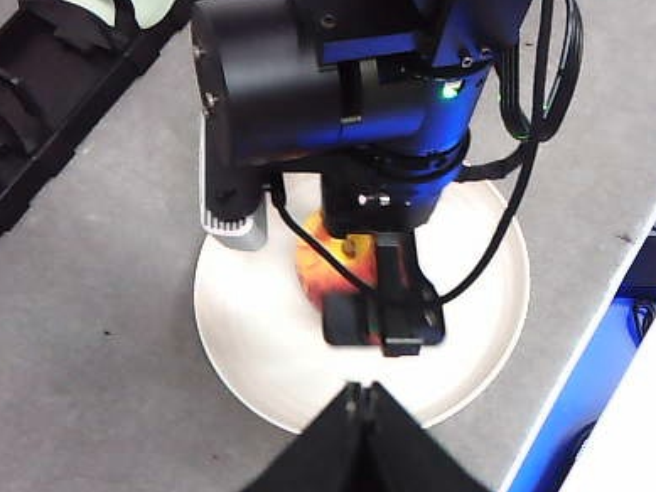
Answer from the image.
Q: Find how much deeper the spot at pixel (161, 457) is than the spot at pixel (216, 127) in this image. I need it in mm.
A: Something like 150 millimetres.
Q: Along the viewing direction, how far away is the plate at pixel (471, 336) (mm)?
A: I'd estimate 443 millimetres.
Q: Give me the range from the camera to the spot at pixel (274, 320). I need it in mm.
A: About 469 millimetres.
Q: Is the distance from the camera to the spot at pixel (506, 240) greater than the distance to the spot at pixel (14, 122)?
A: no
